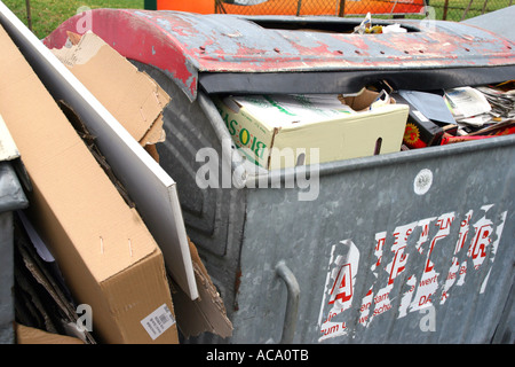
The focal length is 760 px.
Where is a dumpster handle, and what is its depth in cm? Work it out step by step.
Location: (290, 302)
Opposite edges: (283, 260), (291, 342)
Size in the image = sqrt((291 - 283)^2 + (342 - 260)^2) = 82 px
True size ≈ 21.8 cm
Depth = focal length * true size / size in the image = 760 * 21.8 / 82 = 202.0 cm
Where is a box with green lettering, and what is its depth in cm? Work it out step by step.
Location: (313, 126)
Opposite edges: (228, 129), (404, 126)
Size in the image = sqrt((404 - 228)^2 + (129 - 126)^2) = 176 px
True size ≈ 47.5 cm
Depth = focal length * true size / size in the image = 760 * 47.5 / 176 = 205.1 cm
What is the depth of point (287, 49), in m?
2.205
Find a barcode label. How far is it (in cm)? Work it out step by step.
Location: (158, 321)
Opposite edges: (147, 332), (169, 311)
Size in the image = sqrt((169 - 147)^2 + (332 - 311)^2) = 30 px
True size ≈ 7.1 cm
Depth = focal length * true size / size in the image = 760 * 7.1 / 30 = 179.9 cm
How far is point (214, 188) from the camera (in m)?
2.008
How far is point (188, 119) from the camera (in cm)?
210.8
